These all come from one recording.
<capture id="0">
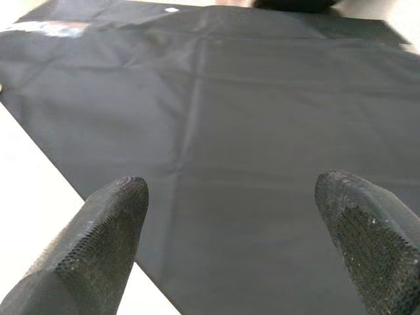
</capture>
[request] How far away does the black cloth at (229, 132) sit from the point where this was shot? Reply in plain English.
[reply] 318 millimetres.
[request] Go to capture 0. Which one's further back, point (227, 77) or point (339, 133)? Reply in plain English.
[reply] The more distant is point (227, 77).
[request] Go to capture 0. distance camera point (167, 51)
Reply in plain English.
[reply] The depth is 451 millimetres.
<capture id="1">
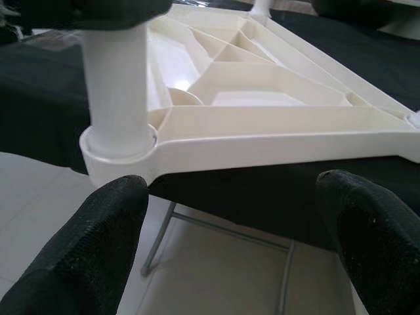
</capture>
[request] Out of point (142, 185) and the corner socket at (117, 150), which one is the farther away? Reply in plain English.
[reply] It's the corner socket at (117, 150).
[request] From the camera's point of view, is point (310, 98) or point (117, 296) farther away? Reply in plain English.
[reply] The farther one is point (310, 98).
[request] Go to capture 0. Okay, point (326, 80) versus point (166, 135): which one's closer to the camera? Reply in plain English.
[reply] Point (166, 135), by the look of it.
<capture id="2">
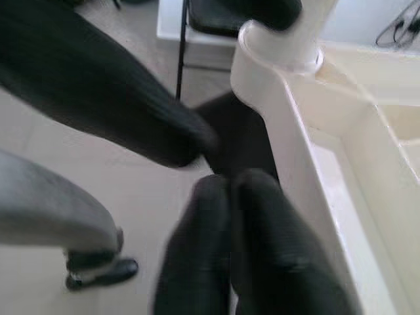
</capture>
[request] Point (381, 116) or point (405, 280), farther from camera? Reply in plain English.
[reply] Point (381, 116) is further.
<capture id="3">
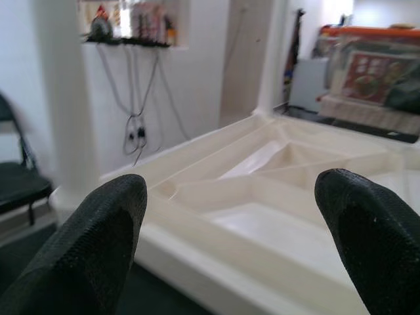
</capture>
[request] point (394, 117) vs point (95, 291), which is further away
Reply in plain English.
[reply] That would be point (394, 117).
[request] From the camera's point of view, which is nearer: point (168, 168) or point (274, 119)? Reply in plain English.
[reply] Point (168, 168), I think.
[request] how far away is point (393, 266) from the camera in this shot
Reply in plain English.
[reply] Approximately 62 millimetres.
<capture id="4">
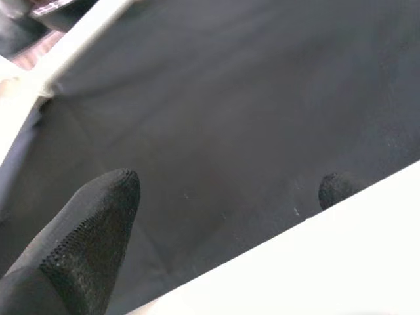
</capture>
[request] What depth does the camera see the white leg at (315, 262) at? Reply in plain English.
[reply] 59 millimetres, roughly.
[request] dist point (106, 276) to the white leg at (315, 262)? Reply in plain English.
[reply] 53 millimetres
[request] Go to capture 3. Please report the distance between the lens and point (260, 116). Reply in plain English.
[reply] It's 603 millimetres away.
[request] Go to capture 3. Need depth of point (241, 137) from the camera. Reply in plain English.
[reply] Estimated at 507 millimetres.
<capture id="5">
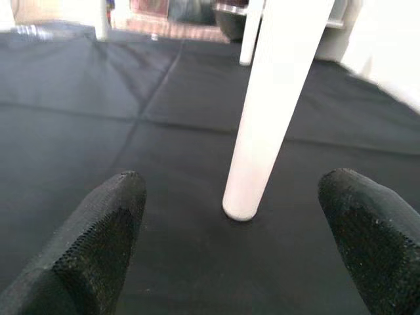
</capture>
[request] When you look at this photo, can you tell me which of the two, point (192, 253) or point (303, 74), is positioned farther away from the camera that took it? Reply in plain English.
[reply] Looks like point (192, 253).
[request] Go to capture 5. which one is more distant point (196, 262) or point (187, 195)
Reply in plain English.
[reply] Point (187, 195) lies farther out.
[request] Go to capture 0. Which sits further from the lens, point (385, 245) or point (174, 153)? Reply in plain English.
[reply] point (174, 153)
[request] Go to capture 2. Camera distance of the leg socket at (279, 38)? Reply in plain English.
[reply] Estimated at 151 millimetres.
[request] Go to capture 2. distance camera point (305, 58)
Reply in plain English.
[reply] Roughly 158 millimetres from the viewpoint.
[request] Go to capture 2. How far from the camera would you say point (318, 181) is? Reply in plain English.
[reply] Depth: 110 millimetres.
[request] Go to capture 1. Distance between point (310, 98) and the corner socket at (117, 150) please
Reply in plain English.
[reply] Around 250 millimetres, point to point.
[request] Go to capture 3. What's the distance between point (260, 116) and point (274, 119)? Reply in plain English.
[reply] I get 32 millimetres.
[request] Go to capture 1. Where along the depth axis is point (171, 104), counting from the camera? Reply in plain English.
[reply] It's roughly 231 millimetres from the lens.
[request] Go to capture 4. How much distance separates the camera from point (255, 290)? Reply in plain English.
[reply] Roughly 61 millimetres from the viewpoint.
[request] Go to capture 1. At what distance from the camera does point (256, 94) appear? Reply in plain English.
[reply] 341 millimetres or so.
